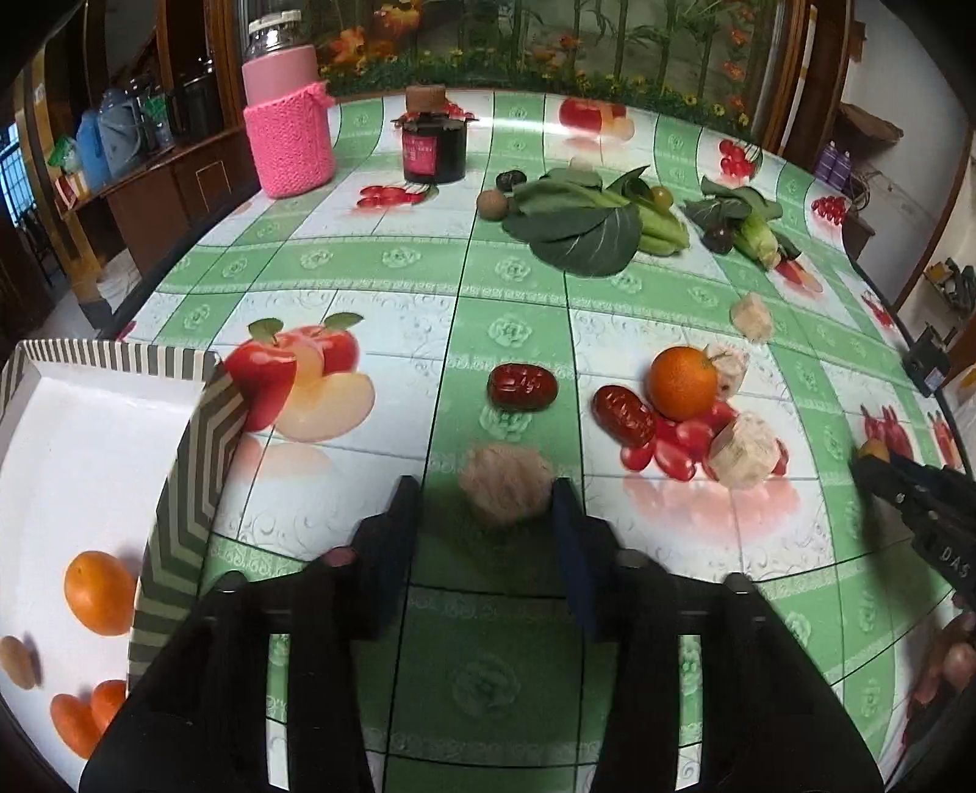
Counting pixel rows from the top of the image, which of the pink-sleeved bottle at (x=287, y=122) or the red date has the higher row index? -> the red date
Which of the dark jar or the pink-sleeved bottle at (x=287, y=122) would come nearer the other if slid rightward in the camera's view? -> the pink-sleeved bottle
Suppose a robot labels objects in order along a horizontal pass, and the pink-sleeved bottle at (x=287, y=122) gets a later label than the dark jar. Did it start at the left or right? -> right
